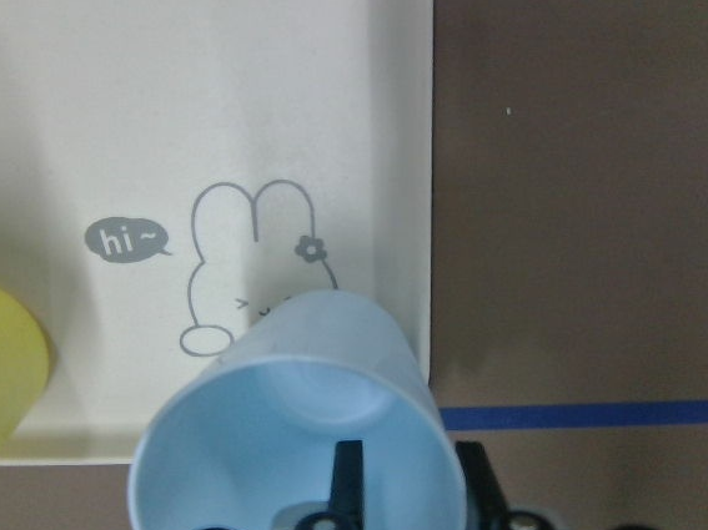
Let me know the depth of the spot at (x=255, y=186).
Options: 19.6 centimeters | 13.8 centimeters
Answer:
19.6 centimeters
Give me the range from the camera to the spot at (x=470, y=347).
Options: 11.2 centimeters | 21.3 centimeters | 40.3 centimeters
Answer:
21.3 centimeters
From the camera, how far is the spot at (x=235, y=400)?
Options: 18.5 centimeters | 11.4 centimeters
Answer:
18.5 centimeters
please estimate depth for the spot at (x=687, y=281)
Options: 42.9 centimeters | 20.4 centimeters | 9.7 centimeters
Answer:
20.4 centimeters
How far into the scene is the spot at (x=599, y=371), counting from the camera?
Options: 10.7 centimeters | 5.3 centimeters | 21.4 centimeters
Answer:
21.4 centimeters
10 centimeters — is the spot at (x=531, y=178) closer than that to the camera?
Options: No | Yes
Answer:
No
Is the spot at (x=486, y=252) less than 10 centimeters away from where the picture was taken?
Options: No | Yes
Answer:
No
